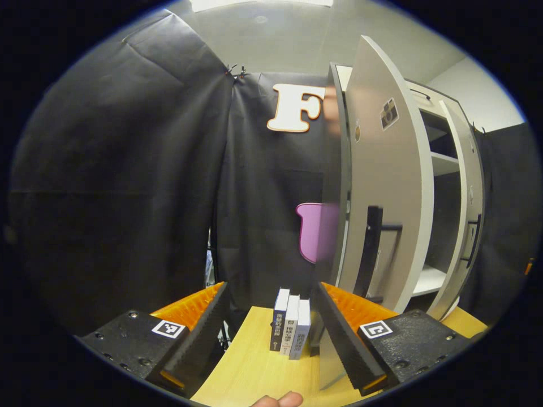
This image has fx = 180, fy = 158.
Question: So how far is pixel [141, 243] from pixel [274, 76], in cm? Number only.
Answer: 96

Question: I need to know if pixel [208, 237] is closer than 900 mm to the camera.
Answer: Yes

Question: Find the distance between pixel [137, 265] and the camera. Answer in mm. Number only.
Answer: 321

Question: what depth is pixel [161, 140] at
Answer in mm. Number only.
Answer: 374

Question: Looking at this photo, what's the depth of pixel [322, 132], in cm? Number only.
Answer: 68

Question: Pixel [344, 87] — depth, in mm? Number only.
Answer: 352

